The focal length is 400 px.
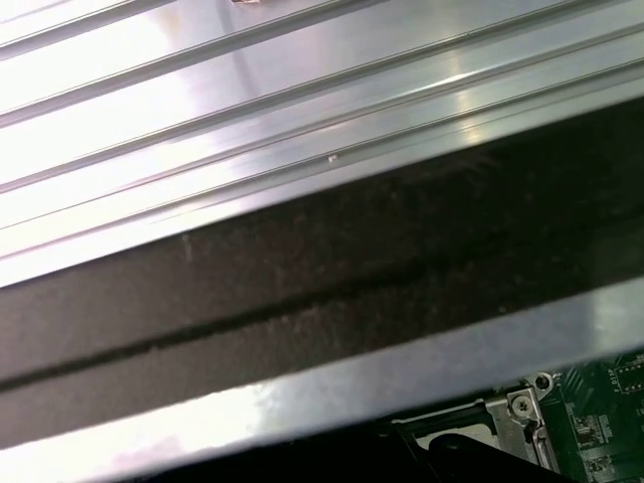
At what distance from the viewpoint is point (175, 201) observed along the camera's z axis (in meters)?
0.21

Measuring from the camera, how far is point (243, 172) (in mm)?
208

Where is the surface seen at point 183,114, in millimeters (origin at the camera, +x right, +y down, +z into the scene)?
(-74, -71, 211)

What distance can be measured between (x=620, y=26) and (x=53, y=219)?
309mm

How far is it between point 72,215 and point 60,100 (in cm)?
6.5

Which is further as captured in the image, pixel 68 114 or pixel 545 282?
pixel 68 114

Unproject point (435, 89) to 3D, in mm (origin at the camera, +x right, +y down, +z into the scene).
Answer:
(57, -80, 201)

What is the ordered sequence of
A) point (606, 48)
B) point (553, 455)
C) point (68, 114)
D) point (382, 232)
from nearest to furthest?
1. point (382, 232)
2. point (553, 455)
3. point (606, 48)
4. point (68, 114)

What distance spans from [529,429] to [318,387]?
169 mm

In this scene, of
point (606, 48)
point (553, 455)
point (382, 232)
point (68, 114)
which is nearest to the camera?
point (382, 232)

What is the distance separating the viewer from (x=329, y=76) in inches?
8.09

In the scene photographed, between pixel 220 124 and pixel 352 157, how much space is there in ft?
0.23

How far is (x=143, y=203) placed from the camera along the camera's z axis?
0.695 feet

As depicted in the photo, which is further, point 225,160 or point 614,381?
point 225,160

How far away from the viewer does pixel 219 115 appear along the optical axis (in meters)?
0.21

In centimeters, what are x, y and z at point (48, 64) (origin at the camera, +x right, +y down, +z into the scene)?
(-15.1, -10.0, 21.7)

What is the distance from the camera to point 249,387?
0.03m

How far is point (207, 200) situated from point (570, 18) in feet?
0.68

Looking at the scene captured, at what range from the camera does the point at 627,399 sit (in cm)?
16.5

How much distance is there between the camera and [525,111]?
19.8 cm

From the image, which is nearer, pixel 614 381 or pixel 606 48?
pixel 614 381

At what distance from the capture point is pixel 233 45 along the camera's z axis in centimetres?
21.1

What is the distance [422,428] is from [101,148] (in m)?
0.21
